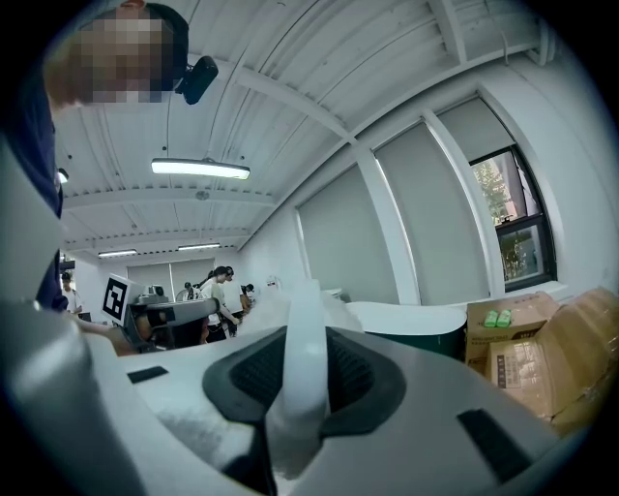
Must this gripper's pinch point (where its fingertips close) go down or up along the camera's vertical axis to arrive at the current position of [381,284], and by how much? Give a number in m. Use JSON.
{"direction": "down", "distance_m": 0.350}

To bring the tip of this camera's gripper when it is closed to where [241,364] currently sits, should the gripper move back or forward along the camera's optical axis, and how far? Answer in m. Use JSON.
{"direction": "back", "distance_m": 0.044}

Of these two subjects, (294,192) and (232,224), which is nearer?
(294,192)

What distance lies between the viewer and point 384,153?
1.519 metres

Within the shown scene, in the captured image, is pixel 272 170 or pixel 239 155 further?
pixel 272 170

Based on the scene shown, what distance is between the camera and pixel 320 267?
250.4 centimetres

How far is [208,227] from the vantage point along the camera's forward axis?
3.287 m

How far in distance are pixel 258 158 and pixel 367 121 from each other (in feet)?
4.807

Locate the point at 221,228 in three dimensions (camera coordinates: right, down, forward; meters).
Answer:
(-2.394, -0.661, 3.586)

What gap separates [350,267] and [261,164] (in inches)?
78.68

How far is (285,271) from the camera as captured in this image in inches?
120.72

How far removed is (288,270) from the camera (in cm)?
297.6

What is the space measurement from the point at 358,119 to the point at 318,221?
1591 millimetres

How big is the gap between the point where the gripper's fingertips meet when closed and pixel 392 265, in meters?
1.675

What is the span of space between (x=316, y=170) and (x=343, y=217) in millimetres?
889

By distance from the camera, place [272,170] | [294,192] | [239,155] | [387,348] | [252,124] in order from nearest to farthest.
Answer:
1. [387,348]
2. [252,124]
3. [239,155]
4. [272,170]
5. [294,192]

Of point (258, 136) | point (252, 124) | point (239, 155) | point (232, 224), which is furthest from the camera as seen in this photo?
point (232, 224)

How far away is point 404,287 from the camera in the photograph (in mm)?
1405

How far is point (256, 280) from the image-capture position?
4.328 m

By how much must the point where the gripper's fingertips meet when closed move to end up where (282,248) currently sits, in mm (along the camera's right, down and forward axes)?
(-579, -139, 2967)

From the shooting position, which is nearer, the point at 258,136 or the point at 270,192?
the point at 258,136

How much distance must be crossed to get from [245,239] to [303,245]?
8.985 feet

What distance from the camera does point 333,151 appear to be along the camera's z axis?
173.2cm

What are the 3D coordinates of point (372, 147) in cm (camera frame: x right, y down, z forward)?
(80.5, -135.2, 156.9)

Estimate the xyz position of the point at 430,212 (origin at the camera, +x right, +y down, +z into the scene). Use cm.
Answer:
(125.5, -41.6, 124.7)

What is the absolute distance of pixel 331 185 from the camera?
2.202 metres

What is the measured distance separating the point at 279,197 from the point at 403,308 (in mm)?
2672
